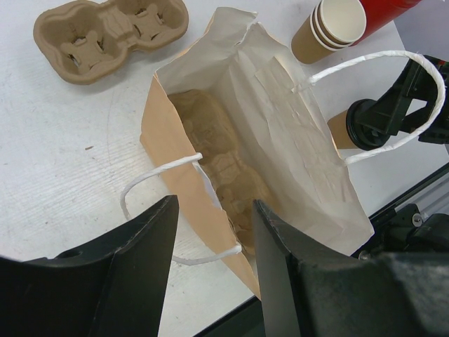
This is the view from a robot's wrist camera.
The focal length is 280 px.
how far to the white paper handle @ <417, 57> from the fingertips
Report lengths in centimeters. Round it.
=> around 31 cm
